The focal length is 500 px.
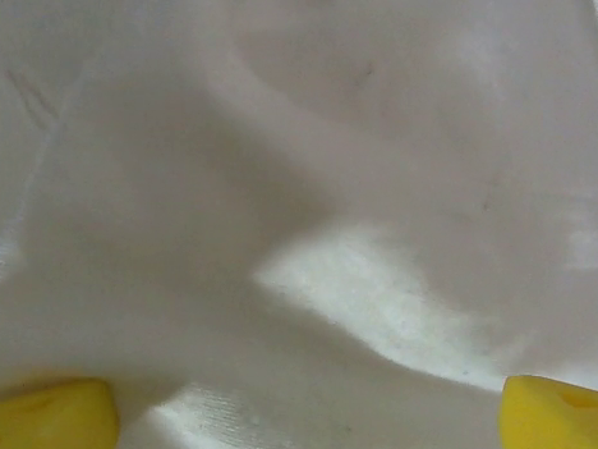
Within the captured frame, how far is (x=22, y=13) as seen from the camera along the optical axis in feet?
0.285

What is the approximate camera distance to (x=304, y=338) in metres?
0.105

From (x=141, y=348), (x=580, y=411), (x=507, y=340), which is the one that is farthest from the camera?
(x=507, y=340)

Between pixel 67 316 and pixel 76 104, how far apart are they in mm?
39

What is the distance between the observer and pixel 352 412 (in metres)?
0.109

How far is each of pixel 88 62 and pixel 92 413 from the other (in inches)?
2.46

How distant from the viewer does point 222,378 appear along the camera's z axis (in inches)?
3.96

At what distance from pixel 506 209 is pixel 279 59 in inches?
2.46

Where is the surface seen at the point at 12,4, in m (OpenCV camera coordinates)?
(-0.050, -0.038, 0.086)

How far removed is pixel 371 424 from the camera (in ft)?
0.361

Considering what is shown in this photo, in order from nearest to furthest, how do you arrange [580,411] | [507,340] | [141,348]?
[580,411], [141,348], [507,340]

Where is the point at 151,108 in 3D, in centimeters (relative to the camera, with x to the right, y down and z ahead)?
(-2.8, -2.2, 9.4)

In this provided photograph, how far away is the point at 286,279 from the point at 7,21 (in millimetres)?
69

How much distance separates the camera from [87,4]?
0.294 feet

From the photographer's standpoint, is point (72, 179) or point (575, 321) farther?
point (575, 321)

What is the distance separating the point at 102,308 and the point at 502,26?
0.106m

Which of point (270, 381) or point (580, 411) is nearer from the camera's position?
point (580, 411)

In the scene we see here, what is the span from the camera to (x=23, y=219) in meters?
0.089

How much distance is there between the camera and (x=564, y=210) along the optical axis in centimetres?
12.2

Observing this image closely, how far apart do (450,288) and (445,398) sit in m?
0.025

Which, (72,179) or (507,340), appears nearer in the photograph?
(72,179)

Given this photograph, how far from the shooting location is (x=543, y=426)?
0.258ft

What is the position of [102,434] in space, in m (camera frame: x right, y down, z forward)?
(-0.036, 0.038, 0.092)
